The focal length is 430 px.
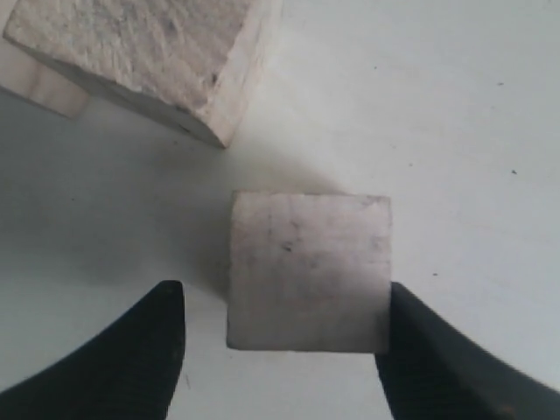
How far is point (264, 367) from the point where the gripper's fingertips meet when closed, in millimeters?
37

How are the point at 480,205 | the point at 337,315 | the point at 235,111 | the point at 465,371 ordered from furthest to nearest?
1. the point at 480,205
2. the point at 235,111
3. the point at 337,315
4. the point at 465,371

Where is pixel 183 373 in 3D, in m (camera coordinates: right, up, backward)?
(-0.032, -0.060, -0.145)

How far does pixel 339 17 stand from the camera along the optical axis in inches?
5.96

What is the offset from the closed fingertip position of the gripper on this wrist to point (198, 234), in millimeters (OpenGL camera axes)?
(-27, 18, -27)

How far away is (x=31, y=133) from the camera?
0.15 m

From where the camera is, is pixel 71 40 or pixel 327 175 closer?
pixel 71 40

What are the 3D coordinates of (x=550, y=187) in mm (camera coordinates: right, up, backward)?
(93, 2, -149)

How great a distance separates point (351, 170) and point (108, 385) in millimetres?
102

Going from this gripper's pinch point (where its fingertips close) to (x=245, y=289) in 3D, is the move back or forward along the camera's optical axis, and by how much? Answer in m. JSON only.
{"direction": "back", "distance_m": 0.020}

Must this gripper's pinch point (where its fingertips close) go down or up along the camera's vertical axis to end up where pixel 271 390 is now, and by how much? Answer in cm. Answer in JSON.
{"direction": "down", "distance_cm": 3.4}

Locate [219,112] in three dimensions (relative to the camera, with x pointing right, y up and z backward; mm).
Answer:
(-15, 20, -106)

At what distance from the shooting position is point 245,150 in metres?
0.15

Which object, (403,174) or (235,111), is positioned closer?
(235,111)

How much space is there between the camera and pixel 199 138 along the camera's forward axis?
0.15 metres

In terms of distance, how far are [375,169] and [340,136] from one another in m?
0.02

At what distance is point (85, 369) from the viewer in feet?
0.24

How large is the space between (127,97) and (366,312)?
82 millimetres

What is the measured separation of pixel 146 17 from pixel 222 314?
9.5 centimetres

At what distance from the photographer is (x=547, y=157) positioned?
15.0 cm

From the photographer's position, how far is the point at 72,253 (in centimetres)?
14.6

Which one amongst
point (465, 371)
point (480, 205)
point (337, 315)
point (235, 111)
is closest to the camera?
point (465, 371)

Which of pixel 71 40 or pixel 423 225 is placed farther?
pixel 423 225

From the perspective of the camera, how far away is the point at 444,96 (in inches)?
5.92

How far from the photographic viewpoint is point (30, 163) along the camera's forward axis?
147mm

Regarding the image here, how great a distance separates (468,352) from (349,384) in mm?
72

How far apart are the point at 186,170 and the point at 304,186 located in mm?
41
